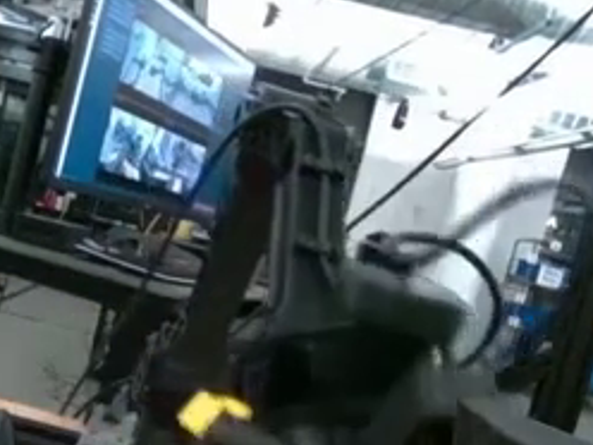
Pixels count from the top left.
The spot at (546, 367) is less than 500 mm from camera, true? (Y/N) N
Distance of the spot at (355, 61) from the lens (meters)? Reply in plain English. The spot at (355, 61) is at a depth of 5.186 m.
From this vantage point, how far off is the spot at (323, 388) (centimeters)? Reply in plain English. The spot at (323, 388) is at a depth of 38.0 cm.
